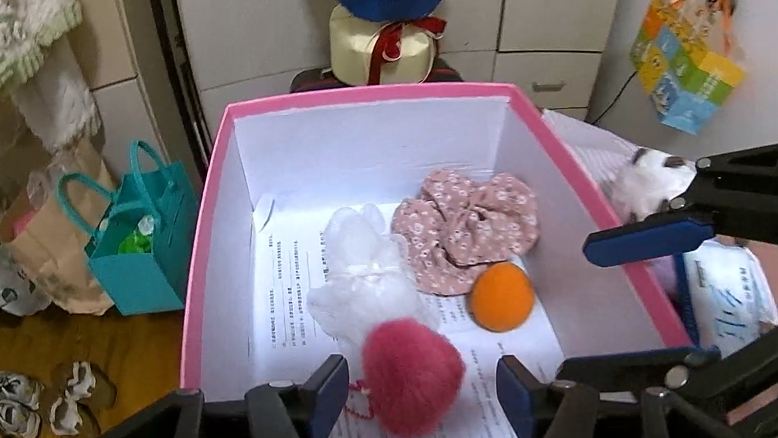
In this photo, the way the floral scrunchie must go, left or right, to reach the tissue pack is right.
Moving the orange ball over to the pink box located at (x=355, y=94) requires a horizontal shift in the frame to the left.
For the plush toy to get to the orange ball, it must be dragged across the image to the left.
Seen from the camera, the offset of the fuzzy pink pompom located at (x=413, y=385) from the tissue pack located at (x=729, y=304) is 23.8 centimetres left, 2.9 centimetres down and 5.5 centimetres back.
